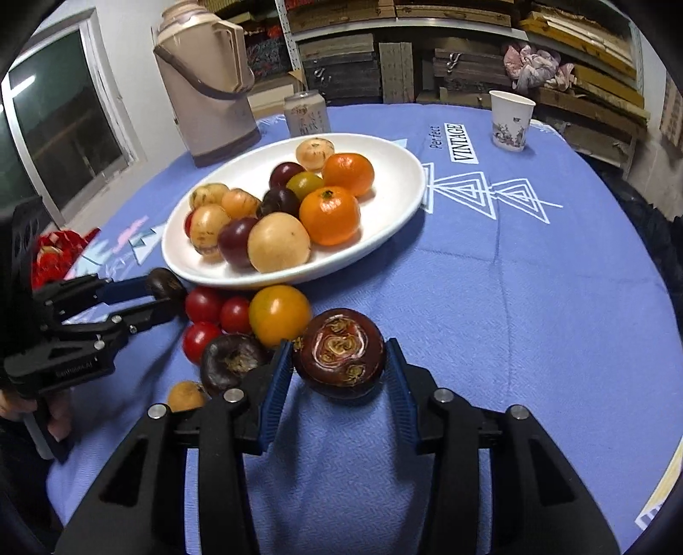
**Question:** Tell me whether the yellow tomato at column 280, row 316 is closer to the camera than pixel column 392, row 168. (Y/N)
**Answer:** Y.

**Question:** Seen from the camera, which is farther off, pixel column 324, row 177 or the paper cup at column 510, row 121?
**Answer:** The paper cup at column 510, row 121.

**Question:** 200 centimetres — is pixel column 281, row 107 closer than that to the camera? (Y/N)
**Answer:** Y.

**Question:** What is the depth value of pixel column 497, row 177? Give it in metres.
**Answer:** 0.242 metres.

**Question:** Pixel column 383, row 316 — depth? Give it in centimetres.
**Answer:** 15.9 centimetres.

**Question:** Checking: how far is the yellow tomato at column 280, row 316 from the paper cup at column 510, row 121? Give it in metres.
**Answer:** 0.382 metres.

